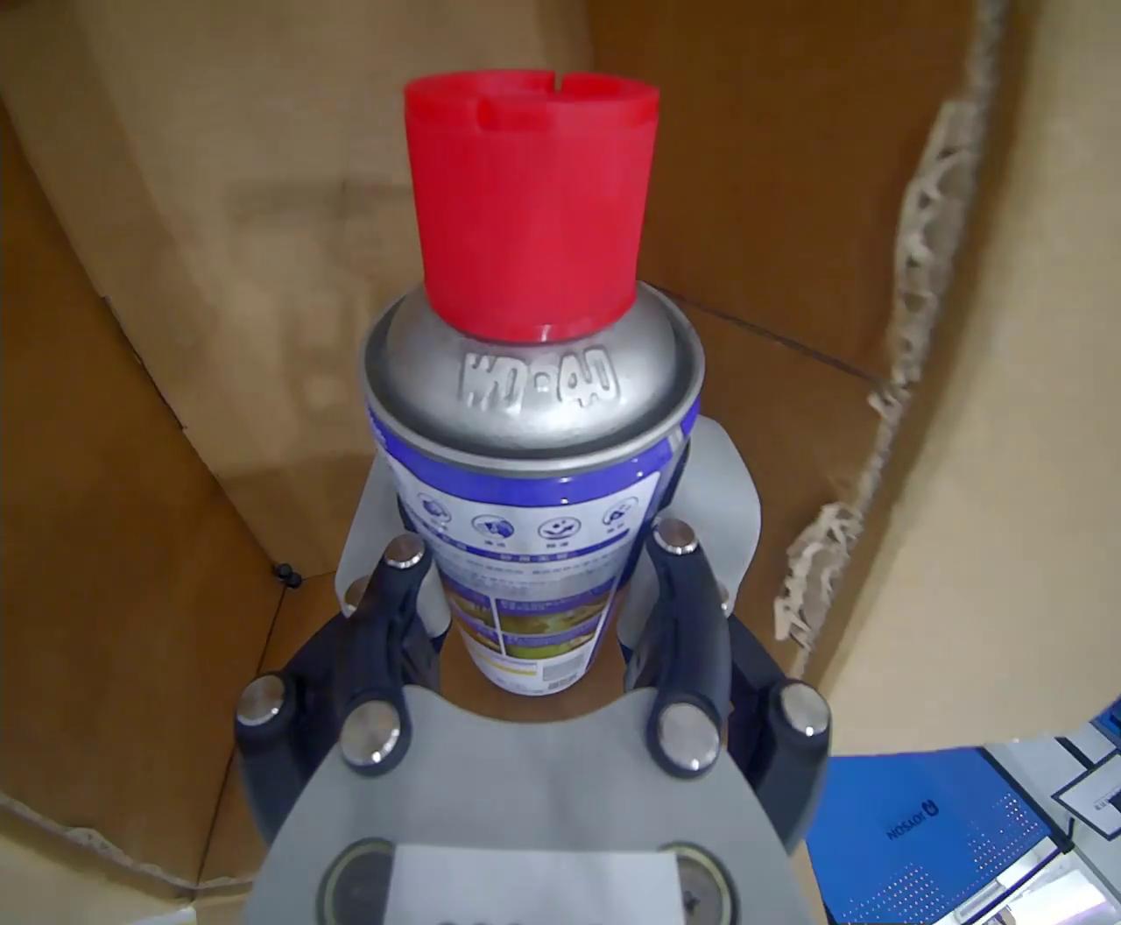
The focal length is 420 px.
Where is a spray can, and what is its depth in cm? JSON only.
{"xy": [535, 386], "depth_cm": 6.3}
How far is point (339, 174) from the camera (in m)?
0.158
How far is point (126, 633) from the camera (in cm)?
13.8
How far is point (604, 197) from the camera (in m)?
0.052
